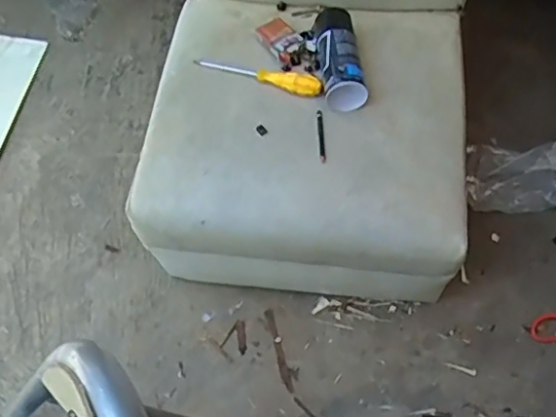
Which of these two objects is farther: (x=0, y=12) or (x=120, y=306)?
(x=0, y=12)

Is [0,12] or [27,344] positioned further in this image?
[0,12]

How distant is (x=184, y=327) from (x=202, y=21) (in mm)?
538

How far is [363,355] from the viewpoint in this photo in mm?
1048

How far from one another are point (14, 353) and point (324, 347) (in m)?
0.553

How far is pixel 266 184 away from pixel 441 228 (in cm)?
26.1

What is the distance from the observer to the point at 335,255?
871mm

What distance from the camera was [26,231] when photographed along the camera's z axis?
1181 millimetres

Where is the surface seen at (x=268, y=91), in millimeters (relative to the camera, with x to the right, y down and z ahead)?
(-15, -184, 932)

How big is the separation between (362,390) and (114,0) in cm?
101.5

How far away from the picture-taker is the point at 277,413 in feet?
3.317

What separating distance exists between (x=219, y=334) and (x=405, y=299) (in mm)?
345

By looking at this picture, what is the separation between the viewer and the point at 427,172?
850 millimetres

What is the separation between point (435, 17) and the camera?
972 mm

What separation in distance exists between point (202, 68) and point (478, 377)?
705 mm

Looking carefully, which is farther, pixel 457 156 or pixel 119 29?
pixel 119 29

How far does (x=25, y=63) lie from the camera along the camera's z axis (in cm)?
132.8

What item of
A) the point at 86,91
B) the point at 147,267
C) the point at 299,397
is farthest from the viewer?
the point at 86,91

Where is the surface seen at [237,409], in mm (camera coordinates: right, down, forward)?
(-70, 345, 1023)

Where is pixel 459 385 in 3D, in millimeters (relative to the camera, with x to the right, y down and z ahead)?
(315, 307, 1014)

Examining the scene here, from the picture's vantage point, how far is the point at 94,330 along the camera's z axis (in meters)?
1.092

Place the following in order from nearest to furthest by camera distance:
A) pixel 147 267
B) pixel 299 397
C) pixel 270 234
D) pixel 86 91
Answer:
pixel 270 234 < pixel 299 397 < pixel 147 267 < pixel 86 91

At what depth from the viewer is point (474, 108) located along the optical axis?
123.9cm
